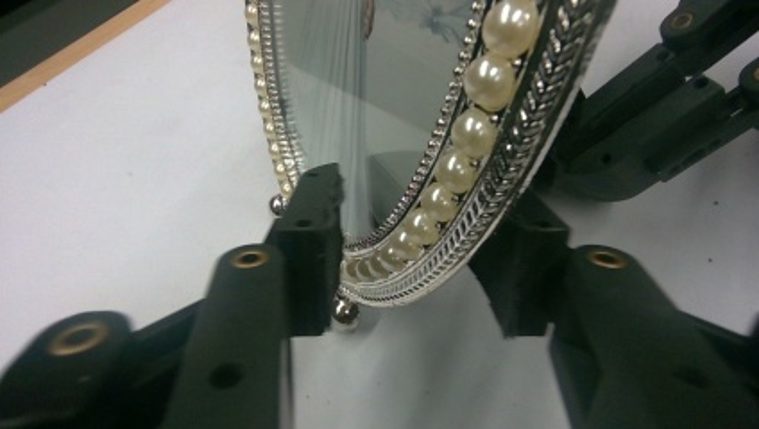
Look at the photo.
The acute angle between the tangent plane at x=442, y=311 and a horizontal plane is 0°.
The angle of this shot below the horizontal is 53°.
